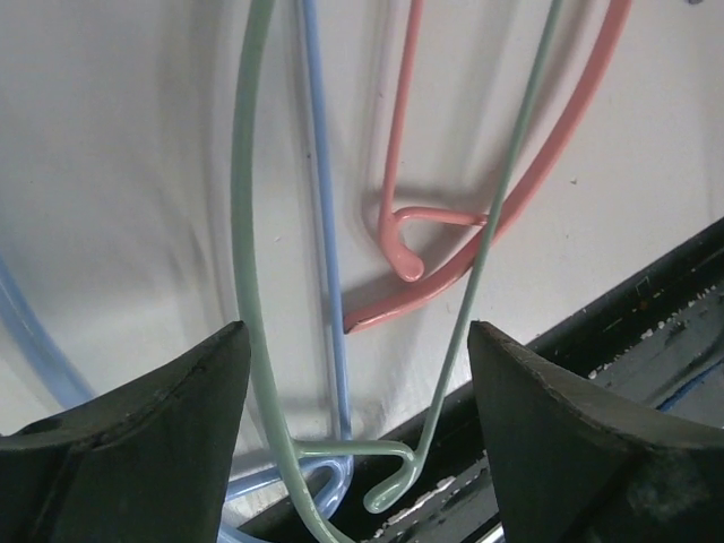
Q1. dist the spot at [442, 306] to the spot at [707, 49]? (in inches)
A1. 9.1 in

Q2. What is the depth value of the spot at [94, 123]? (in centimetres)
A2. 13.9 cm

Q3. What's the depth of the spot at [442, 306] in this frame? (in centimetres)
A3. 21.5 cm

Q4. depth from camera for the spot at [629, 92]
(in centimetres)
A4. 25.2 cm

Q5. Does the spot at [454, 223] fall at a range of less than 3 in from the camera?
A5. no

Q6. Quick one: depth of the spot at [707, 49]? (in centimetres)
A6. 28.1 cm

